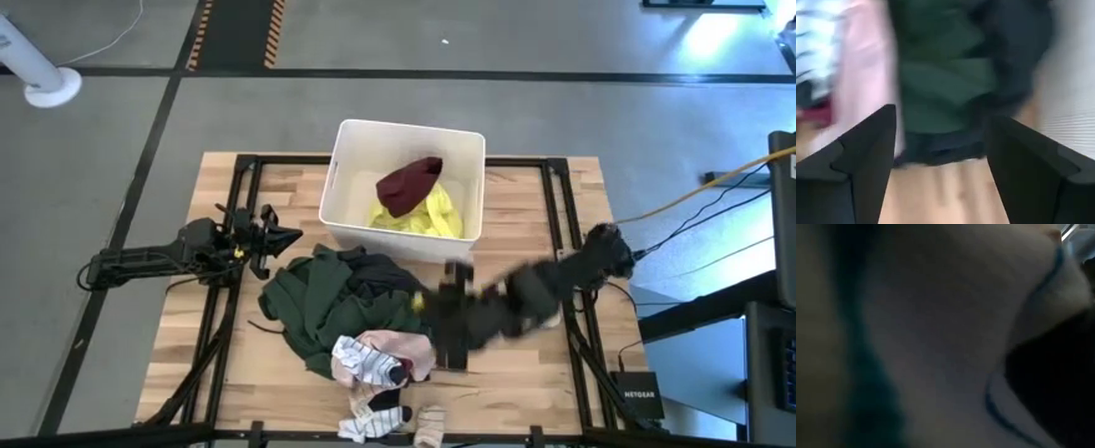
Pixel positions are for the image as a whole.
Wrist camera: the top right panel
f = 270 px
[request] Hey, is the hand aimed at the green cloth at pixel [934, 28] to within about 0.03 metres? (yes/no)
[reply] yes
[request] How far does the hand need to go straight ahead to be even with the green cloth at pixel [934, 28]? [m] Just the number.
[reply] 0.137
